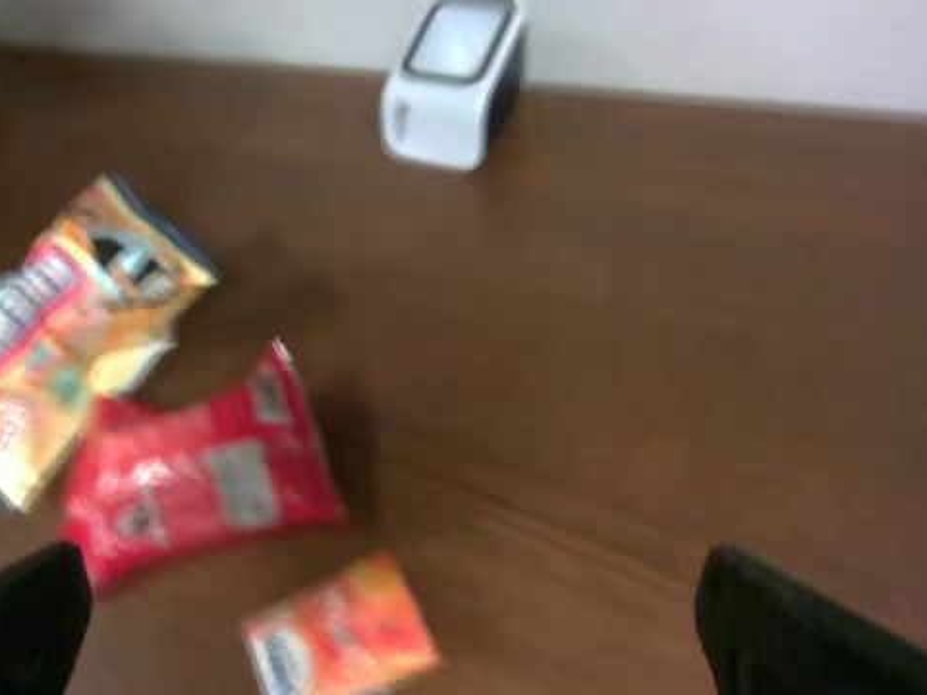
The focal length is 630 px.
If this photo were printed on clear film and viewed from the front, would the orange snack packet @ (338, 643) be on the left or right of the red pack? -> right
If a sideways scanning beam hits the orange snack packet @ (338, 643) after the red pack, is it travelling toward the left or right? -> right
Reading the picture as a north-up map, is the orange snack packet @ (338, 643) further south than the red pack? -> yes
